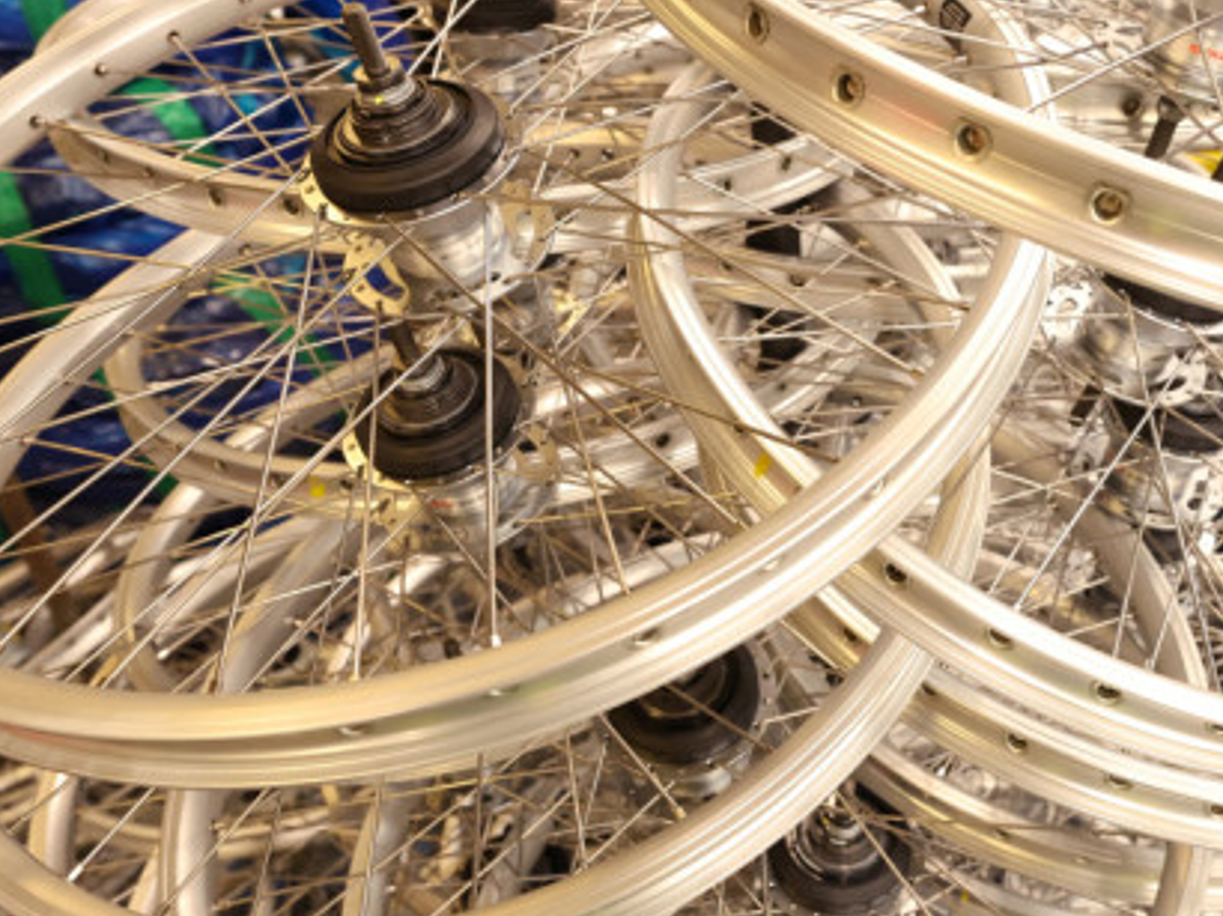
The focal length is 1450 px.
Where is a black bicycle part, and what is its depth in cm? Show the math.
Location: (401, 135)
Edge pixels: (320, 129), (502, 147)
Apparent span = sqrt((502 - 320)^2 + (147 - 129)^2) = 183 px
Physical span ≈ 7.6 cm
Depth = focal length * physical span / apparent span = 1450 * 7.6 / 183 = 60.2 cm
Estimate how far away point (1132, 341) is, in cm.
71.7
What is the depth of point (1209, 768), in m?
0.550
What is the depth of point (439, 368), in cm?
70.2
